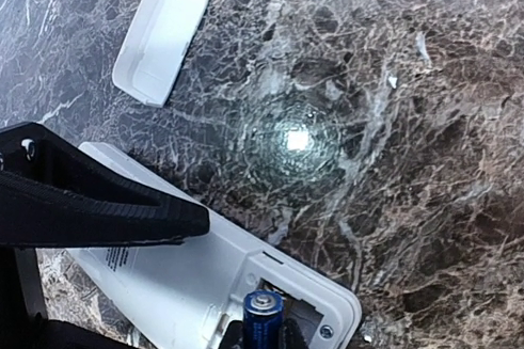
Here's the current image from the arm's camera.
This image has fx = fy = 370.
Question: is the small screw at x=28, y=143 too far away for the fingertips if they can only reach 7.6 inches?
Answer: no

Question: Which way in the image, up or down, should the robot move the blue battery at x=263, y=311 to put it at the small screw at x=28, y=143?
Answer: up

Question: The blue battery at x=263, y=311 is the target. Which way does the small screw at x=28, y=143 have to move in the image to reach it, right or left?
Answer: right

